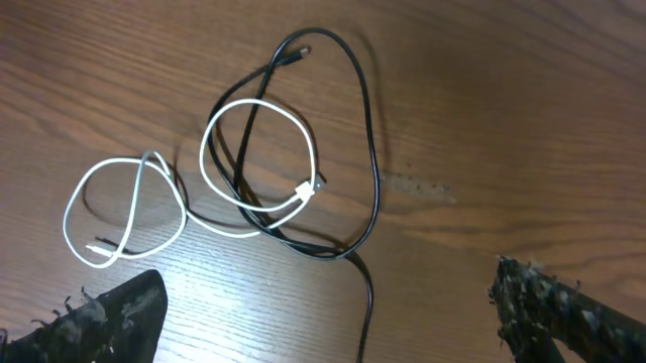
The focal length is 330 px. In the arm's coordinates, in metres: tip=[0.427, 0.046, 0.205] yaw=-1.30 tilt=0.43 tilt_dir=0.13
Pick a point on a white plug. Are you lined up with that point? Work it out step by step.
White plug: at (306, 189)
Where the gripper would land: (305, 216)
Gap right in the image ≈ 0.000 m
Gap up in the image ≈ 0.027 m
Image right, in the arm's axes = (cos(yaw), sin(yaw)) = (cos(-1.30), sin(-1.30)) = (0.267, -0.964)
Image up, in the arm's axes = (-sin(yaw), cos(yaw)) = (0.964, 0.267)
Move = gap right * image right + gap up * image up = 0.000 * (0.267, -0.964) + 0.027 * (0.964, 0.267) = (0.026, 0.007) m
New position = tip + move = (0.427, 0.046) + (0.026, 0.007) = (0.453, 0.053) m
Length of the move = sqrt(0.026^2 + 0.007^2) = 0.027 m
Lined up (within 0.02 m)? 0.027 >= 0.02, so no
